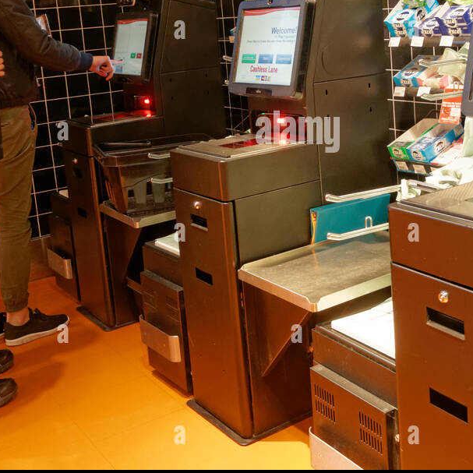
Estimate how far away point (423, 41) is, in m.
2.676
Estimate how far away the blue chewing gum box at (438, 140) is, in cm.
282.4
